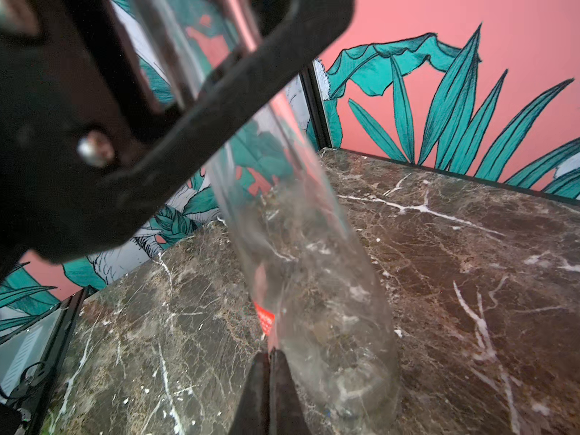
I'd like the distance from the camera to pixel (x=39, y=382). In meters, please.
about 0.352 meters
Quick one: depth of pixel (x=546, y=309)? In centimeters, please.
about 24.4 centimeters
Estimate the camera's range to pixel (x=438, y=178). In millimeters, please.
about 435 millimeters
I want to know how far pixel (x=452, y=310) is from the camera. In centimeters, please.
about 26.6 centimeters
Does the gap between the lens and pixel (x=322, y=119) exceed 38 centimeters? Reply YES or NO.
YES
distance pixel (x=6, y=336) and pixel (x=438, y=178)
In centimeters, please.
about 95.4 centimeters
